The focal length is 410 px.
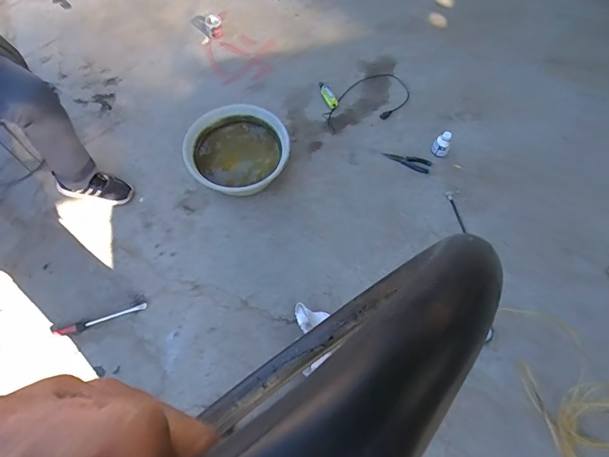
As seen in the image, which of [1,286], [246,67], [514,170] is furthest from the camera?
[246,67]

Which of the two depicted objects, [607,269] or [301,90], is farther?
[301,90]

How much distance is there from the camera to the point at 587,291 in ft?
4.467

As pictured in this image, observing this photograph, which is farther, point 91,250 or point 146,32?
point 146,32

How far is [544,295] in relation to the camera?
144.1 cm

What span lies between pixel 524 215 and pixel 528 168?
0.575 ft

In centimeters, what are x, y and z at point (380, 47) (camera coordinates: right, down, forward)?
(33.6, -80.0, 181.3)

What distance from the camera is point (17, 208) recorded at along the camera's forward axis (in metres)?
1.479

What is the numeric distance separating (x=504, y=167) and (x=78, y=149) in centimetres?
150.8

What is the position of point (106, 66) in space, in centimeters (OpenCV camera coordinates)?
(-85.4, -70.2, 177.2)

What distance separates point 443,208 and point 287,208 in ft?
1.898

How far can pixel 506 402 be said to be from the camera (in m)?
1.232

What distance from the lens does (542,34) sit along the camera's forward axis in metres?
1.776

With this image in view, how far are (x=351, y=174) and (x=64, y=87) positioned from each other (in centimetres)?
122.9

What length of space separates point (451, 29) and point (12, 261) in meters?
1.972

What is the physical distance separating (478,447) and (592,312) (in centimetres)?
61.2

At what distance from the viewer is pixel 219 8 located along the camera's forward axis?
1892mm

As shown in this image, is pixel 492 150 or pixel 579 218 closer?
pixel 579 218

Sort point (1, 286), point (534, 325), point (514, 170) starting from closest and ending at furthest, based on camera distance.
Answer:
point (534, 325), point (1, 286), point (514, 170)

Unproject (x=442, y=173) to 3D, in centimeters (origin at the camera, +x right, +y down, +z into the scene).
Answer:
(52.5, -21.0, 156.3)

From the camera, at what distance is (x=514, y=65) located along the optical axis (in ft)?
5.688

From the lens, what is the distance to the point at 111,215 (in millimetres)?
1455

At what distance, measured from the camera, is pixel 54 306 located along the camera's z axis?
1.365 metres
